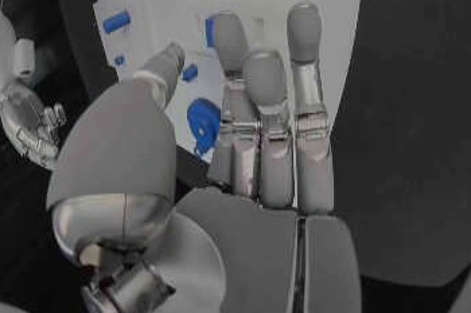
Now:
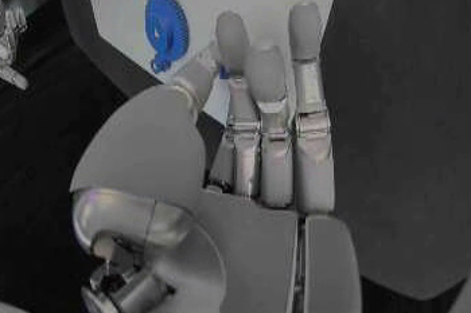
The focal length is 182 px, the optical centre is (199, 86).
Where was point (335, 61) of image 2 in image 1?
[337, 142]
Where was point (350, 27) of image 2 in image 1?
[346, 122]
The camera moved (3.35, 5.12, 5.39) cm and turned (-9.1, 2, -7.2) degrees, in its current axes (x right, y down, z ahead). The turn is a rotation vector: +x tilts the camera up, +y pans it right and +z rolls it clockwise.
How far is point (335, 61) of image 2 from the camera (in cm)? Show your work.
Match in image 1: (337, 142)
Lens distortion: too large to triangulate
Depth by eye: about 10.3 cm
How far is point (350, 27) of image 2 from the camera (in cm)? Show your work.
Match in image 1: (346, 122)
Lens distortion: too large to triangulate
Depth by eye: about 8.8 cm
